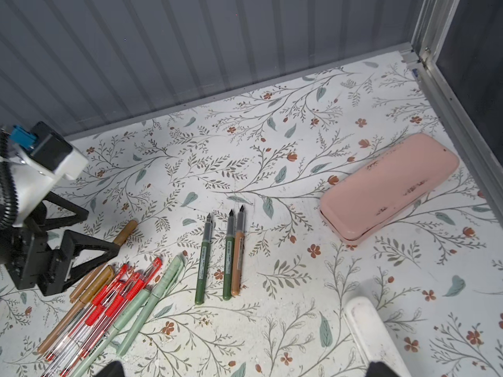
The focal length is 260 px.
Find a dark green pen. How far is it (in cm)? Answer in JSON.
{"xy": [207, 225], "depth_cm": 38.4}
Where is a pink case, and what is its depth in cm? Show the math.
Location: (416, 165)
Endpoints: (330, 226), (441, 144)
Size in pixels = sqrt((441 - 330)**2 + (226 - 144)**2) = 138 px
True size ~ 16.7 cm
Depth = focal length * true size / size in pixels = 260 * 16.7 / 138 = 31.5 cm
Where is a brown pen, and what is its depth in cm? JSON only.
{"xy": [103, 278], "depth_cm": 38.3}
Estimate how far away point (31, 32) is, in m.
0.43
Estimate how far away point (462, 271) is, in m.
0.29
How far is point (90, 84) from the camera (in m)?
0.51
